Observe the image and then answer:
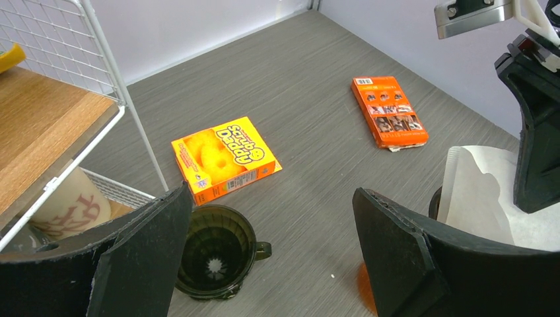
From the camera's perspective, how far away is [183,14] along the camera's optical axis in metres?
0.58

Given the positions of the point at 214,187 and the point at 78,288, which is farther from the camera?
the point at 214,187

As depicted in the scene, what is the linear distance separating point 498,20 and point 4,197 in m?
0.30

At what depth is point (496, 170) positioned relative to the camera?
8.89 inches

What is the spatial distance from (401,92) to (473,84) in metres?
0.18

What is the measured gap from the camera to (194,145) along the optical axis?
0.45 m

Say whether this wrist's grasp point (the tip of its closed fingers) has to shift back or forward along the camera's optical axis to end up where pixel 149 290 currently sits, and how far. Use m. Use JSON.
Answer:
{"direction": "back", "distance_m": 0.050}

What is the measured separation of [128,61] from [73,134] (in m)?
0.44

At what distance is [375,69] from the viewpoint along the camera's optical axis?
68.6cm

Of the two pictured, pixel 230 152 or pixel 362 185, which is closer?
pixel 230 152

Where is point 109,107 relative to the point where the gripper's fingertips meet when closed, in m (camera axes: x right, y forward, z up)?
(-0.119, 0.055, 0.056)

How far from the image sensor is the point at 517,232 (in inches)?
8.48

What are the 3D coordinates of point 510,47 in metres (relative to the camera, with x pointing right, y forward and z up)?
(0.158, 0.193, 0.076)

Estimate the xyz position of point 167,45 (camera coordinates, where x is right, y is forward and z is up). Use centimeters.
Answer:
(-23.7, 59.6, 23.8)

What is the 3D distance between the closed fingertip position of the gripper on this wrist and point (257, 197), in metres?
0.31

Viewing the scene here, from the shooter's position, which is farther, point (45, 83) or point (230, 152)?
point (230, 152)

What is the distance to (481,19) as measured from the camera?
0.17 m

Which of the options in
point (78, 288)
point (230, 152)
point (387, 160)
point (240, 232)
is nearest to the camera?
point (78, 288)

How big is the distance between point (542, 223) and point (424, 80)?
1.770ft

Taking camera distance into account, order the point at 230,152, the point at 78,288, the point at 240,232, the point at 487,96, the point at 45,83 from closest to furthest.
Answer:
1. the point at 78,288
2. the point at 45,83
3. the point at 240,232
4. the point at 230,152
5. the point at 487,96

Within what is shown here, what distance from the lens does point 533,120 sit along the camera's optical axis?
0.613 feet

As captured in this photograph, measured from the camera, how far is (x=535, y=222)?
0.718 ft

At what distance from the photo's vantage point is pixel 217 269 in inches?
15.28

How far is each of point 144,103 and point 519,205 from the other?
566 mm

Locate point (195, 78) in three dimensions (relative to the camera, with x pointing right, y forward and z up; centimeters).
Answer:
(-17.7, 59.3, 16.7)

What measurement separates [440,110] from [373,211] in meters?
0.61

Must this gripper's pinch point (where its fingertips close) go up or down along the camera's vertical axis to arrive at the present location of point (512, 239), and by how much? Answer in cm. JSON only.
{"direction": "down", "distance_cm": 4.2}
